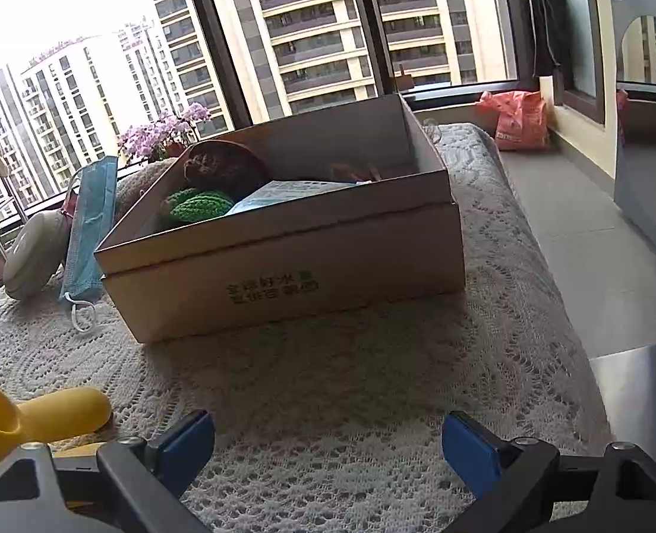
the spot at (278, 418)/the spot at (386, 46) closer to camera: the spot at (278, 418)
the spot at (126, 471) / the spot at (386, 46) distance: 196 cm
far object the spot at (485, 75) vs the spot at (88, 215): the spot at (485, 75)
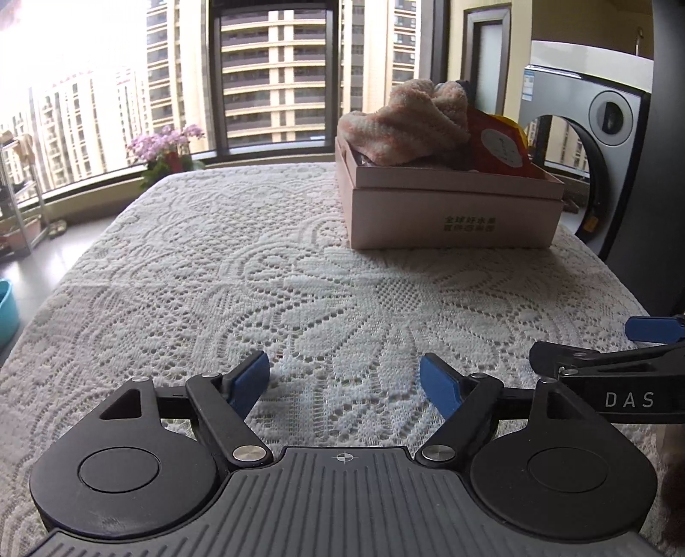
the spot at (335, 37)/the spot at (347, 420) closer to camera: the spot at (347, 420)
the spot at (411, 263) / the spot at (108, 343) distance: 22 cm
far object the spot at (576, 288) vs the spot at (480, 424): the spot at (576, 288)
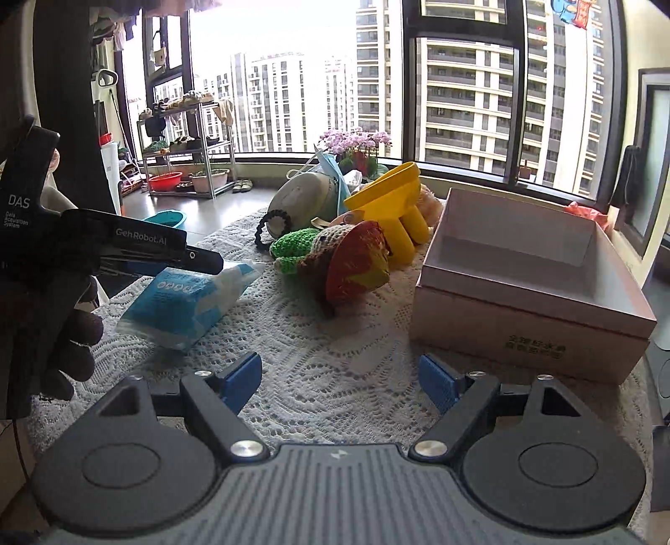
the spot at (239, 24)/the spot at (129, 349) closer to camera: the spot at (129, 349)
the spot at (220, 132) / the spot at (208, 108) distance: 28 cm
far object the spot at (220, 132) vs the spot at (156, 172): the spot at (156, 172)
